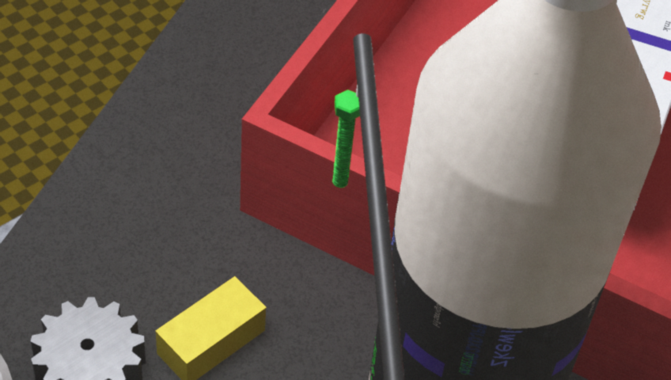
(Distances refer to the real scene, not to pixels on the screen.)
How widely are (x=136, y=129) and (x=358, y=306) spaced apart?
0.167 metres

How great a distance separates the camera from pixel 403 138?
79.3 cm

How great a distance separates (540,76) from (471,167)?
4.1 centimetres

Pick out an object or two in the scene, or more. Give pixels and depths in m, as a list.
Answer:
- gear (89, 344): 0.684 m

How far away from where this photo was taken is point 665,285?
29.24 inches

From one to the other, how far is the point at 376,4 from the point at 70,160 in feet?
0.623

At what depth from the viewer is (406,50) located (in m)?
0.836

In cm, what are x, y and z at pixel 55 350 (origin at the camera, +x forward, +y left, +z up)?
(67.4, 13.4, -7.6)

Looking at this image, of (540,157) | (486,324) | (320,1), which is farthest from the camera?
(320,1)

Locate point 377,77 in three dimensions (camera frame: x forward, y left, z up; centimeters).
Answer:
(82.1, -2.5, 6.6)

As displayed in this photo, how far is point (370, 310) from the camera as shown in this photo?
72.4 centimetres

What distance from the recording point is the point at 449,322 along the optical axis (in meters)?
0.547

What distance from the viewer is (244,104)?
0.805 m

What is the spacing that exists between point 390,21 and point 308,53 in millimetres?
116

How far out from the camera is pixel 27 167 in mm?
1905

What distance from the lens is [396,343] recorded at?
357mm

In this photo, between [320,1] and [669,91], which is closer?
[669,91]

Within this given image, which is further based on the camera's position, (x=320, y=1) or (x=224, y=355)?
(x=320, y=1)
